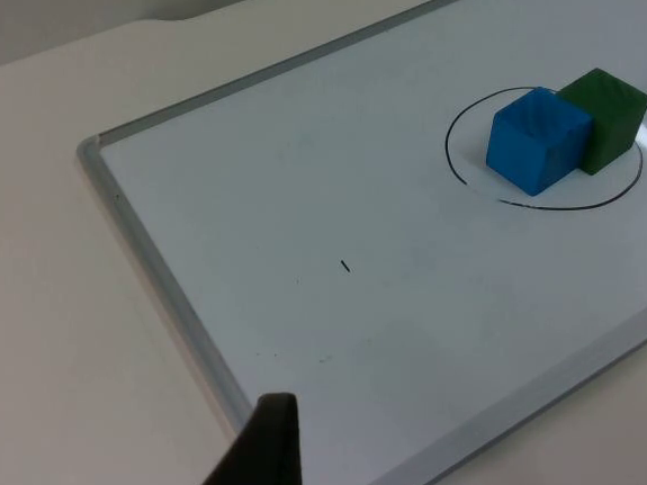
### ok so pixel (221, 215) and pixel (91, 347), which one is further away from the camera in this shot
Pixel (221, 215), by depth.

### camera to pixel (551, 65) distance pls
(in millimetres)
I'd estimate 628 mm.

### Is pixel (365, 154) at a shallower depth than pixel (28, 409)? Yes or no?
No.

